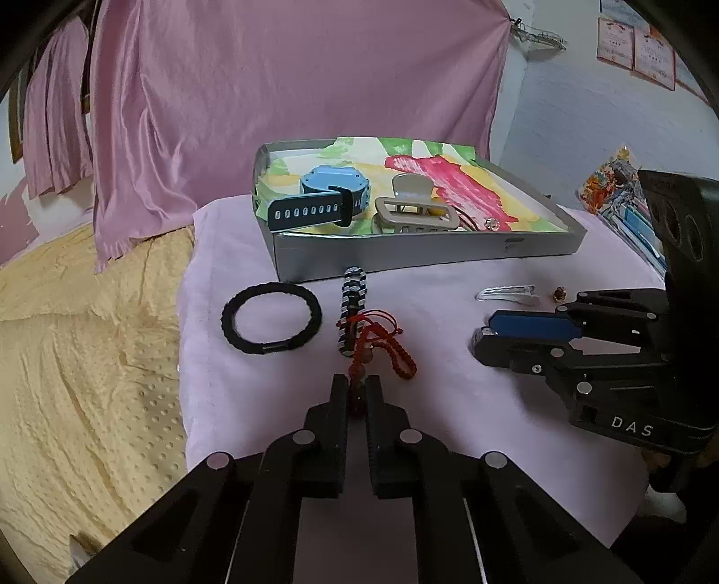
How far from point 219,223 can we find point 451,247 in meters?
0.191

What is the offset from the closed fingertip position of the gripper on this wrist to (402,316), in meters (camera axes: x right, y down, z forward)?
(0.028, -0.033, 0.030)

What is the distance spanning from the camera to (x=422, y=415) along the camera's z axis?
121mm

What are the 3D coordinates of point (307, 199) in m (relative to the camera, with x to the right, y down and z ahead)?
(-0.026, -0.062, 0.141)

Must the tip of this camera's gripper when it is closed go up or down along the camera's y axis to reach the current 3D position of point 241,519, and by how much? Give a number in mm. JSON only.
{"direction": "down", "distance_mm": 23}

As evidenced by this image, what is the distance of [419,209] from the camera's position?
19.5cm

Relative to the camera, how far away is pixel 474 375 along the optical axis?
0.139 m

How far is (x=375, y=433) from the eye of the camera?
8.2cm

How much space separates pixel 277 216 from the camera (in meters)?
0.134

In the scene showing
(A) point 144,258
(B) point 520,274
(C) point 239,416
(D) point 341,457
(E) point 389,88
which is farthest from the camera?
(E) point 389,88

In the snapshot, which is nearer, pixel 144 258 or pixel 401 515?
pixel 401 515

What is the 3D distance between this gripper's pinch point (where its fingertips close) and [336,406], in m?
0.036

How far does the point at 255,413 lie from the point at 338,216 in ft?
0.393

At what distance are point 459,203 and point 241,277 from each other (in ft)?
0.802

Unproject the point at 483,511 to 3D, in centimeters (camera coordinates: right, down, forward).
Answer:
(3.4, 5.3, 5.4)

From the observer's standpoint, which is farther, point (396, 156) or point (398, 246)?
point (396, 156)

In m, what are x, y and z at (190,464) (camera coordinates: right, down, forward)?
(-0.071, 0.065, 0.090)

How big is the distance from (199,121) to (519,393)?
94.7 cm

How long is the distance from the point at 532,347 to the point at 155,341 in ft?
1.672

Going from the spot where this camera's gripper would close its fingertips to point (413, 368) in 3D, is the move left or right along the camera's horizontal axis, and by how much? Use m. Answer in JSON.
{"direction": "right", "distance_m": 0.029}

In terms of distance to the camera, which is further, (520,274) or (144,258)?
(144,258)

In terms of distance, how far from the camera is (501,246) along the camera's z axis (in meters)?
0.197

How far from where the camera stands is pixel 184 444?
0.289 meters

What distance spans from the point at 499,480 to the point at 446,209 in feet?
0.615

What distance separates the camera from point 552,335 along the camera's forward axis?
0.428 feet

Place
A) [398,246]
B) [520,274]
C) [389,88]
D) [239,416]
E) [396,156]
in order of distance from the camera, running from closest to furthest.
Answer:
[239,416] → [398,246] → [520,274] → [396,156] → [389,88]

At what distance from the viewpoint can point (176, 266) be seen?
1.633 feet
